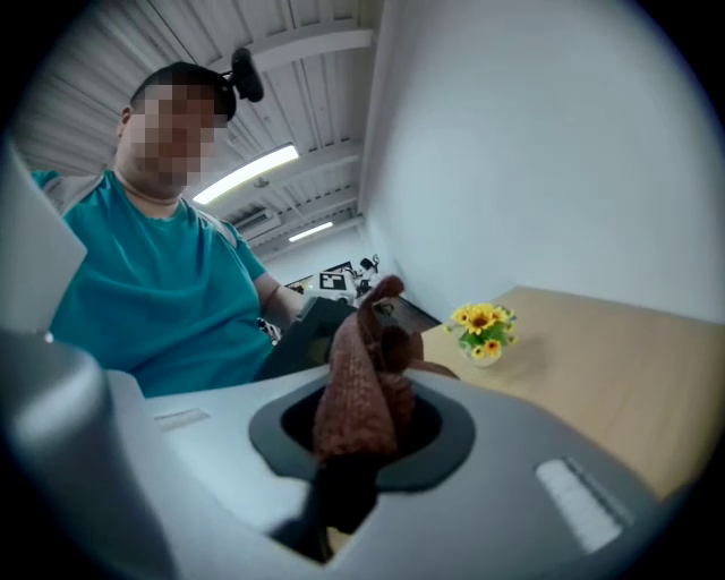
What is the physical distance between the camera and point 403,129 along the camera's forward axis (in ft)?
3.624

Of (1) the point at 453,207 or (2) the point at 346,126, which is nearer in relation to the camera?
(1) the point at 453,207

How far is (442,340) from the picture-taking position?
0.599 m

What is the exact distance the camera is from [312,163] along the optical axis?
205.0 centimetres

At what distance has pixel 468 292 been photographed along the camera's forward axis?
127.3 cm

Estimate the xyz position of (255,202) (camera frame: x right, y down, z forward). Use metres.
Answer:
(-2.024, -1.519, 2.652)

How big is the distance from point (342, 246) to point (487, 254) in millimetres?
3845

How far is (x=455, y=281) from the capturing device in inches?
55.14

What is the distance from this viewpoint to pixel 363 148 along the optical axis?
1.868 metres

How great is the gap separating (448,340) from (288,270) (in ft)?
14.817

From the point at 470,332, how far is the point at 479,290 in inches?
37.50

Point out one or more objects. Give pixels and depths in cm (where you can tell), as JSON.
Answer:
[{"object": "phone", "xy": [296, 334]}, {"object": "cloth", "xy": [361, 386]}, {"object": "table", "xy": [617, 363]}, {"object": "sunflowers", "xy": [484, 327], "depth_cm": 35.1}]

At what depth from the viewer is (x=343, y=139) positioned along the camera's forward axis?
198.9 cm

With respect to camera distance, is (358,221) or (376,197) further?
(358,221)

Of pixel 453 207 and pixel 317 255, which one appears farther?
pixel 317 255

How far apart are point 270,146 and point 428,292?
269.9 cm

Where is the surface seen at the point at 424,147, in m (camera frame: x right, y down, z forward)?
(0.430, -1.005, 1.021)

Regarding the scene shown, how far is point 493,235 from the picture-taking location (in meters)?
0.811
